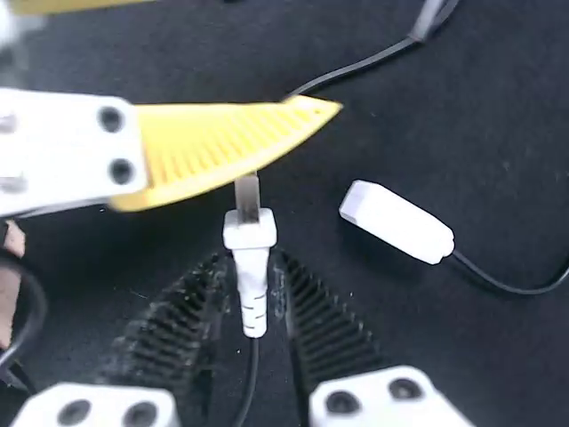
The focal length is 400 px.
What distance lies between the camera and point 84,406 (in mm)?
73

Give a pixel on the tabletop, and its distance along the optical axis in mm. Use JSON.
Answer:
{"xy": [498, 107], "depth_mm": 208}

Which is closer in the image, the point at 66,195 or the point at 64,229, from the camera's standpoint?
the point at 66,195

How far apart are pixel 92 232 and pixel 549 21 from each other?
0.840 feet

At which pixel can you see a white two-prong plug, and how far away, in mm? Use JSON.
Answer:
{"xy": [242, 235], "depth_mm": 116}

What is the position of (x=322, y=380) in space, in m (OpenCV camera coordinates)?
(0.009, 0.035, 0.083)

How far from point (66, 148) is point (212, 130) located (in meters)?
0.03

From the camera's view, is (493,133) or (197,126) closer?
(197,126)

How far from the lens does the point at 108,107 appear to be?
0.261 feet

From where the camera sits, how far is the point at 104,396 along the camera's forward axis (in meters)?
0.07

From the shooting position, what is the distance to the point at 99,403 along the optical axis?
7.2 cm

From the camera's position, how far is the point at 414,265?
0.706ft

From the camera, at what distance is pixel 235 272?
4.86 inches

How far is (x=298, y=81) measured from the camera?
0.20 meters

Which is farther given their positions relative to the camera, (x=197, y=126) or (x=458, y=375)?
(x=458, y=375)

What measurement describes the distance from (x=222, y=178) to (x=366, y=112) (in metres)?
0.13

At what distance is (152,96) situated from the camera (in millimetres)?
200

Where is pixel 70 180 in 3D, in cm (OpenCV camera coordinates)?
(-3.9, -0.5, 7.6)

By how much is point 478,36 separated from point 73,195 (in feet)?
0.68
